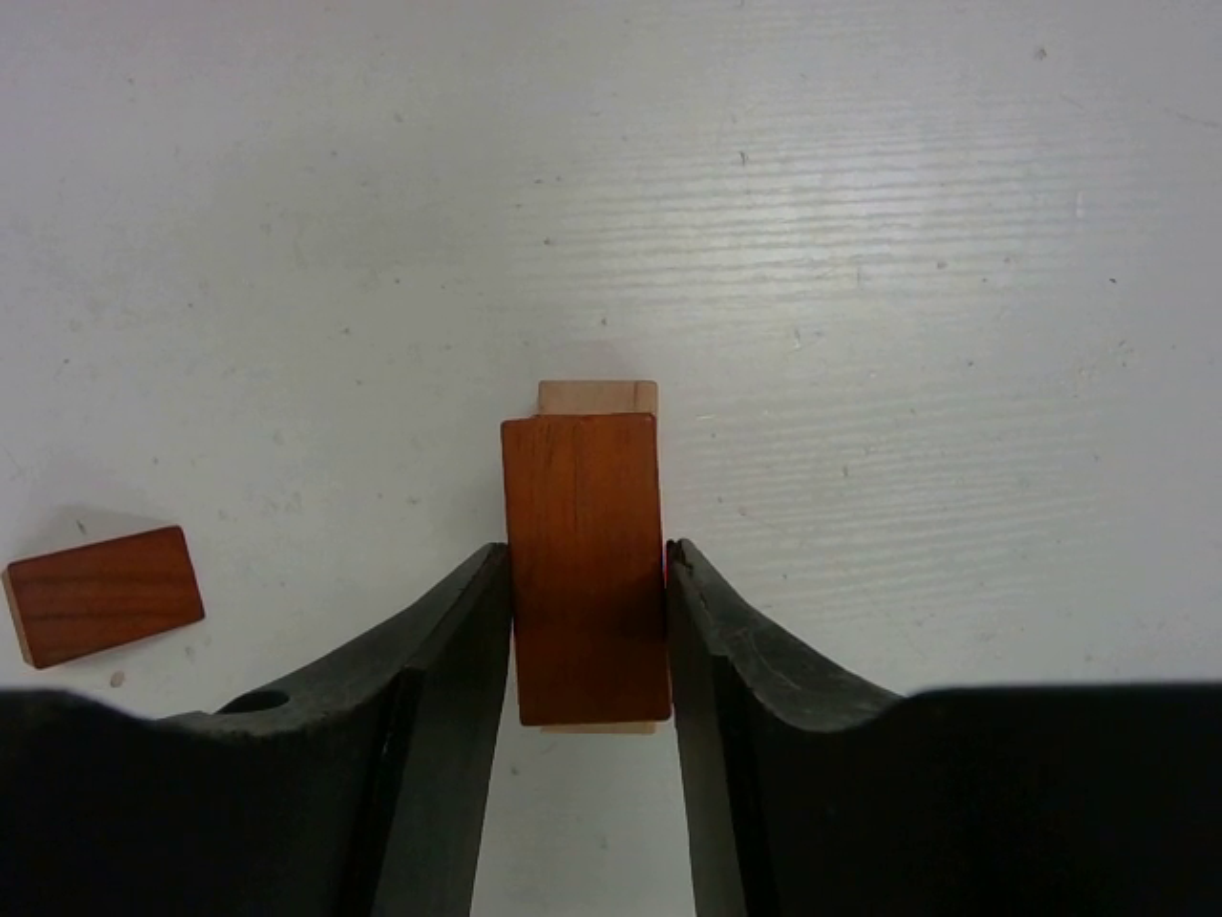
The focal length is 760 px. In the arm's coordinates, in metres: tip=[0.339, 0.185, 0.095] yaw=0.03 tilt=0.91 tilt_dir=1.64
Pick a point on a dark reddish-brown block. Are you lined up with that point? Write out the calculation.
Dark reddish-brown block: at (585, 575)
Where the gripper would land, going straight down: (588, 561)
Error right in the picture: about 0.000 m
Error up in the picture: about -0.003 m
Picture right, in the arm's axes = (cos(yaw), sin(yaw)) = (cos(0.03), sin(0.03)) = (1.000, 0.030)
Picture up, in the arm's axes = (-sin(yaw), cos(yaw)) = (-0.030, 1.000)
Move = error right * picture right + error up * picture up = 0.000 * (1.000, 0.030) + (-0.003) * (-0.030, 1.000) = (0.000, -0.003) m
New position = tip + move = (0.339, 0.185) + (0.000, -0.003) = (0.339, 0.182) m
Distance to move = sqrt(0.000^2 + (-0.003)^2) = 0.003 m
Lined up (within 0.02 m)? 0.003 < 0.02, so yes
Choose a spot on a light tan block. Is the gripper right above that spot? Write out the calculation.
Light tan block: at (596, 398)
Where the gripper would land, going straight down: (588, 561)
Error right in the picture: about 0.000 m
Error up in the picture: about 0.036 m
Picture right, in the arm's axes = (cos(yaw), sin(yaw)) = (cos(0.03), sin(0.03)) = (1.000, 0.030)
Picture up, in the arm's axes = (-sin(yaw), cos(yaw)) = (-0.030, 1.000)
Move = error right * picture right + error up * picture up = 0.000 * (1.000, 0.030) + 0.036 * (-0.030, 1.000) = (-0.001, 0.036) m
New position = tip + move = (0.339, 0.185) + (-0.001, 0.036) = (0.338, 0.221) m
Distance to move = sqrt((-0.001)^2 + 0.036^2) = 0.036 m
Lined up (within 0.02 m)? 0.036 >= 0.02, so no
